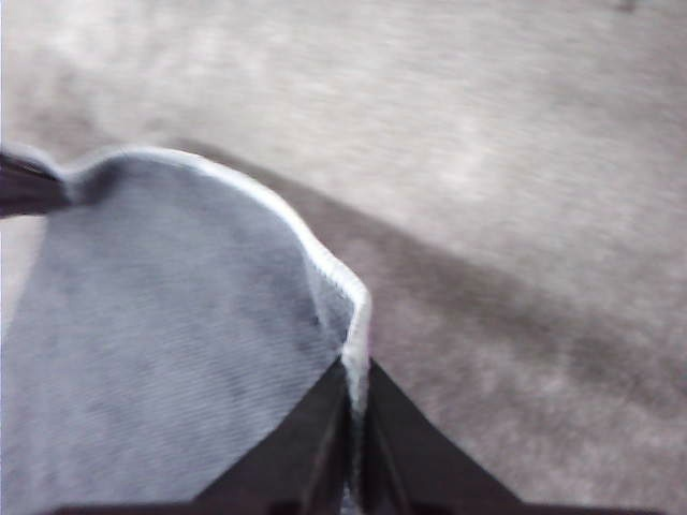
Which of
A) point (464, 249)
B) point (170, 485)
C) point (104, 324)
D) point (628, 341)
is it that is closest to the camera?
point (628, 341)

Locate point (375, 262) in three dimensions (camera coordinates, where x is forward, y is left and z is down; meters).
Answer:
(0.149, -0.007, 0.002)

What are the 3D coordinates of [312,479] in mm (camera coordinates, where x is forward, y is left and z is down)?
(71, 6, 33)

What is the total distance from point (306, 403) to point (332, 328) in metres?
0.052

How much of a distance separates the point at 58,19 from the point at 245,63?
0.531ft

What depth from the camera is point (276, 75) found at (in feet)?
0.605

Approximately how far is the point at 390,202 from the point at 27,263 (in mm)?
198

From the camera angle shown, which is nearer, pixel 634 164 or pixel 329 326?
pixel 634 164

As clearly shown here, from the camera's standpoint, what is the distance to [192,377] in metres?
0.175

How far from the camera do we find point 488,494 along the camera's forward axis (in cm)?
6.8

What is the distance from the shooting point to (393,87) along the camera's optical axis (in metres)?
0.158

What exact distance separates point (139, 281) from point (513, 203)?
148mm

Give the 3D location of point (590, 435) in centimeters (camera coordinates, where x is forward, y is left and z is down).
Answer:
(11.4, -5.6, 4.2)

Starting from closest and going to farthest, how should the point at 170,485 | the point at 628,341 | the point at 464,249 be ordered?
1. the point at 628,341
2. the point at 464,249
3. the point at 170,485

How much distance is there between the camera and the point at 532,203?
0.425 ft

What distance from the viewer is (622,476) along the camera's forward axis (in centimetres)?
11.0

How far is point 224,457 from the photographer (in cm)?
16.2

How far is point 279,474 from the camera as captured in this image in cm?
7.3

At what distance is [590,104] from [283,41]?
114 millimetres

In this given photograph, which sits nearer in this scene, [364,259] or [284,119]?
[364,259]

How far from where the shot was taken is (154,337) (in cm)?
18.8

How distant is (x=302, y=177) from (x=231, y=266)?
0.134 feet
